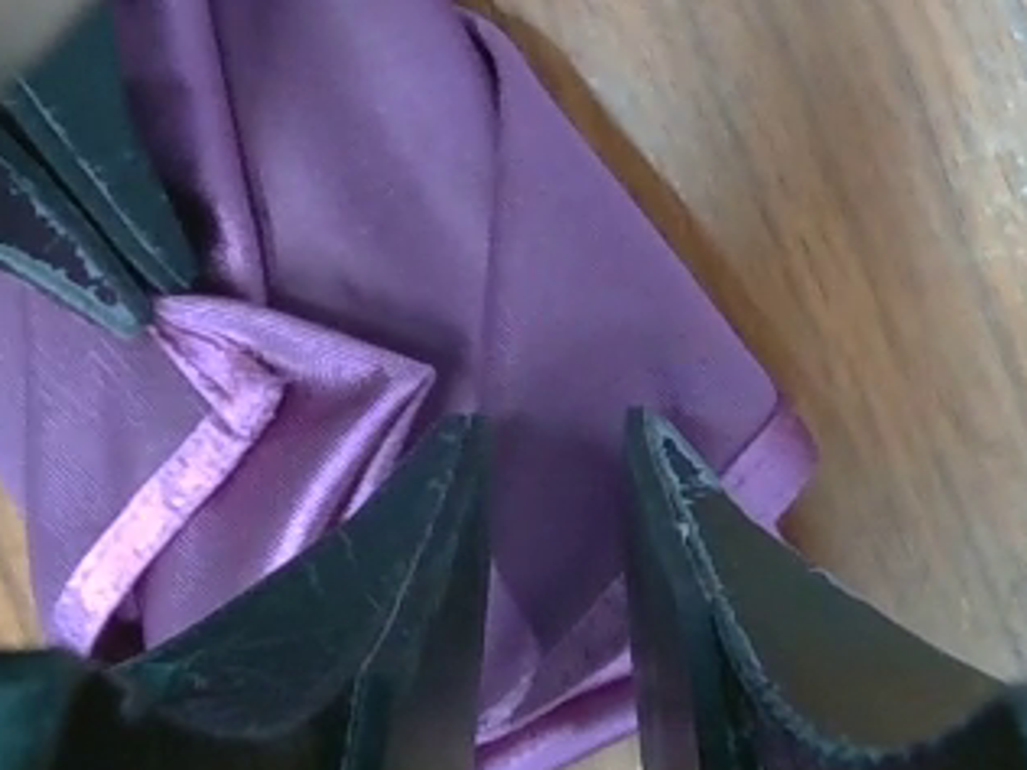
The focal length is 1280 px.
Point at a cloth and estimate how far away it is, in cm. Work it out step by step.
Location: (430, 251)
Opposite edges: (37, 594), (591, 153)
Span in the image = √((591 − 37)² + (594 − 153)²) = 708 px
Real span ≈ 9.5 cm
Depth = focal length × real span / span in the image = 1280 × 9.5 / 708 = 17.2 cm
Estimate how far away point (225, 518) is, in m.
0.164
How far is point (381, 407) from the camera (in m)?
0.160
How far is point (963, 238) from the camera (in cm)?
16.0
